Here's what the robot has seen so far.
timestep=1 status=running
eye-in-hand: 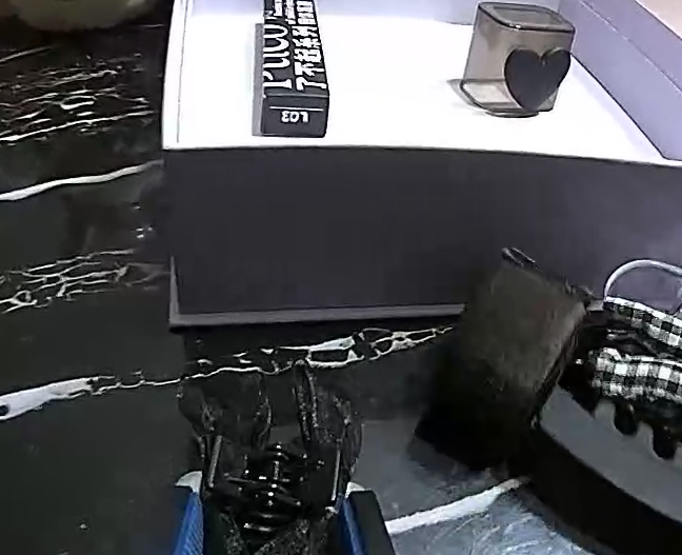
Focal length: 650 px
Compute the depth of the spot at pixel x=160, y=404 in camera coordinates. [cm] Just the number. 16
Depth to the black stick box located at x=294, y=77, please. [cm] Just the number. 24
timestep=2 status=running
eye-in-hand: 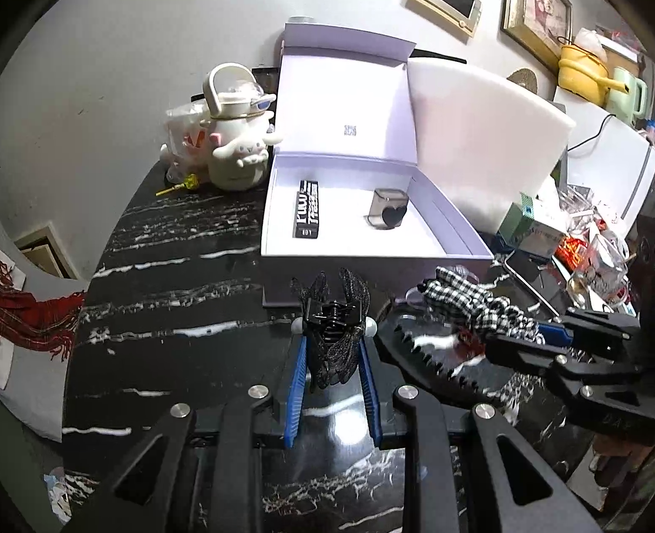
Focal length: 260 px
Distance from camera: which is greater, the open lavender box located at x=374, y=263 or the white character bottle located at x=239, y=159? white character bottle
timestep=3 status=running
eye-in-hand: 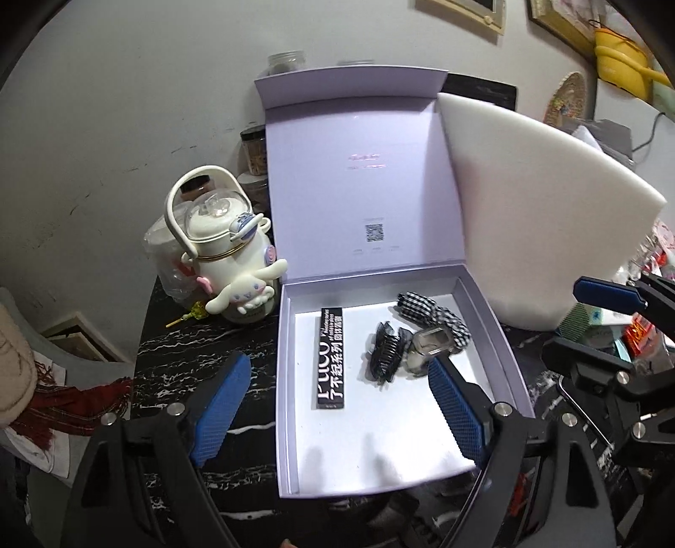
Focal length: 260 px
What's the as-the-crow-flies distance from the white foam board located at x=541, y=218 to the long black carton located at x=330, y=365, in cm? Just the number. 27
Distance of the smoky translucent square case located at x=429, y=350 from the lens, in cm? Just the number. 23
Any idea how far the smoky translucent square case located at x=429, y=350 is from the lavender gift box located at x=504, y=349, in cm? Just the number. 8
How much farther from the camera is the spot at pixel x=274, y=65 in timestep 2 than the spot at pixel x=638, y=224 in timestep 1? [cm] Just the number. 26
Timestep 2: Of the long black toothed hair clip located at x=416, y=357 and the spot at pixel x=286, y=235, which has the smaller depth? long black toothed hair clip located at x=416, y=357
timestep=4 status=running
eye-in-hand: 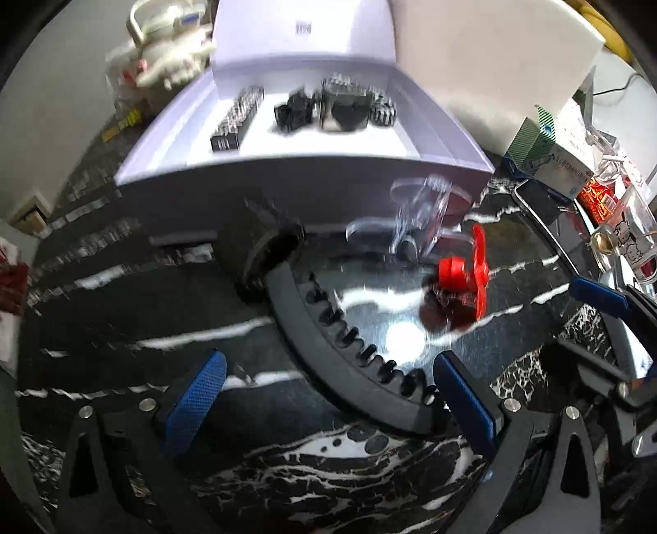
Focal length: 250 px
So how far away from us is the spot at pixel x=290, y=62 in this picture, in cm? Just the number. 21
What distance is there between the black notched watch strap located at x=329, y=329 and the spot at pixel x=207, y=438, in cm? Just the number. 8
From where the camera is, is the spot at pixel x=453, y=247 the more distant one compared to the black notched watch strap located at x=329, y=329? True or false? True.
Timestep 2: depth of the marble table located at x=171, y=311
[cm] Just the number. 20
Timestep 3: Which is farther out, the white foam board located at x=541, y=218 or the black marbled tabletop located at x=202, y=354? black marbled tabletop
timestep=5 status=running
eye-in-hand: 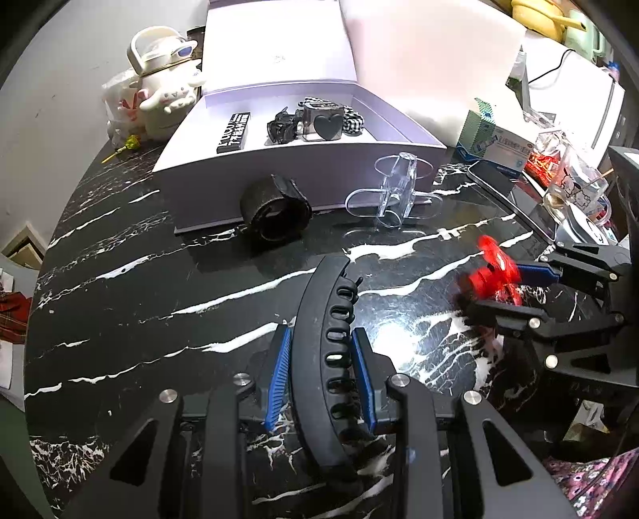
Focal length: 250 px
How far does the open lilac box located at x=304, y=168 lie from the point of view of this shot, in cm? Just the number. 16
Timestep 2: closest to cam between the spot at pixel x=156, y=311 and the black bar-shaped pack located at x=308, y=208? spot at pixel x=156, y=311
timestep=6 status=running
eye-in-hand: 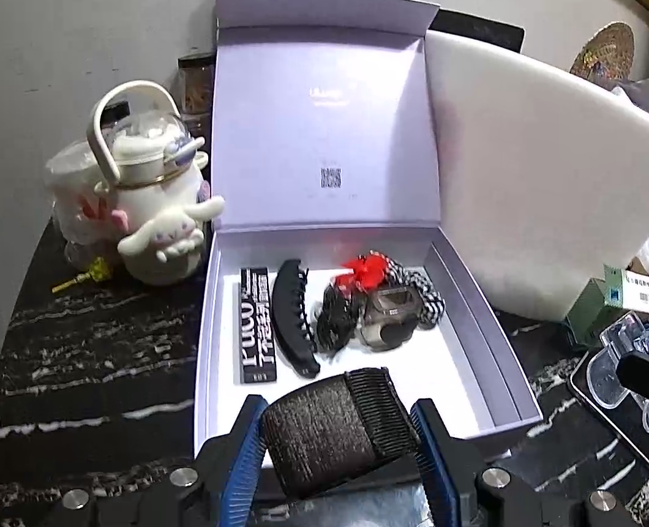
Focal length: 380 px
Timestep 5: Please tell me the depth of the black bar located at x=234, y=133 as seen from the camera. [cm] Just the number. 23
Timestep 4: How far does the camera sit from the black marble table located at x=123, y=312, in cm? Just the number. 12
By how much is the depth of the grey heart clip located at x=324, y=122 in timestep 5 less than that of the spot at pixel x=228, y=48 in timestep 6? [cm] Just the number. 10
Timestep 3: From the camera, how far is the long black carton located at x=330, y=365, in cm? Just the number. 25
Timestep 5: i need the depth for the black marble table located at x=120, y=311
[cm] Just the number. 13
